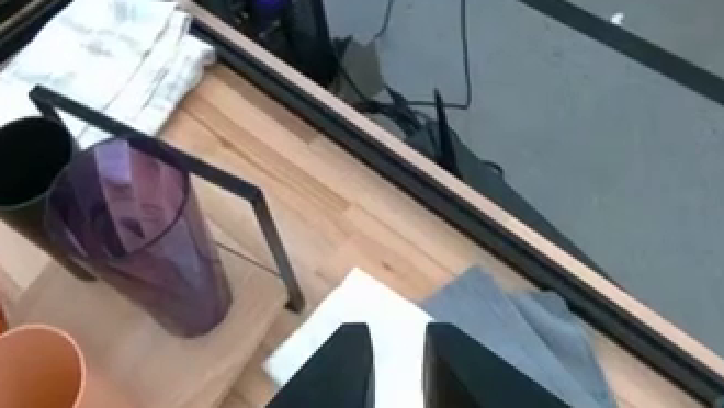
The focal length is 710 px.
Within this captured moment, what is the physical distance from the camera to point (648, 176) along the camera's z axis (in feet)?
5.406

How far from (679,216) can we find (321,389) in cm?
166.4

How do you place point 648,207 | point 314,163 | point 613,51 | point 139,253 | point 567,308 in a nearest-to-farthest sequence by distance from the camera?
1. point 139,253
2. point 567,308
3. point 314,163
4. point 648,207
5. point 613,51

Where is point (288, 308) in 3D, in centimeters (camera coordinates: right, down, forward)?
(-6.2, 8.7, 59.2)

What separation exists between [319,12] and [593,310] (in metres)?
1.040

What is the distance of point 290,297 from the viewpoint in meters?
0.571

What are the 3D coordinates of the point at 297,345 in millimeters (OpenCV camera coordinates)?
(-52, 114, 571)

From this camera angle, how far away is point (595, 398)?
526 mm

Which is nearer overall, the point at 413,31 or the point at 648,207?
the point at 648,207

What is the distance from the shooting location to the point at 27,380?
0.435 m

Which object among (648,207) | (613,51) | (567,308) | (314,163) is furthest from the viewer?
(613,51)

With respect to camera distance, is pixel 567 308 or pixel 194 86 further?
pixel 194 86

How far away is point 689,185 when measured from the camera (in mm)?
1628

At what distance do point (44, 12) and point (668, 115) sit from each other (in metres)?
1.431

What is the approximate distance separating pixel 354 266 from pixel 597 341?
205 mm

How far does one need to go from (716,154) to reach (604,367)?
4.274ft

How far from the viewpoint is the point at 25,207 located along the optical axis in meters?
0.459

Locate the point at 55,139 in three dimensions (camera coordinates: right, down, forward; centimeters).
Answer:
(-21.8, -4.6, 50.2)

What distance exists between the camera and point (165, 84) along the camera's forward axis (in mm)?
713

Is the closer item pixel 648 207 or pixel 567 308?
pixel 567 308

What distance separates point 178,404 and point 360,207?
23.5 cm

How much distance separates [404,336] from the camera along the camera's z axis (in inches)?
22.21

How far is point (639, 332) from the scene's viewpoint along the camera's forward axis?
553 millimetres
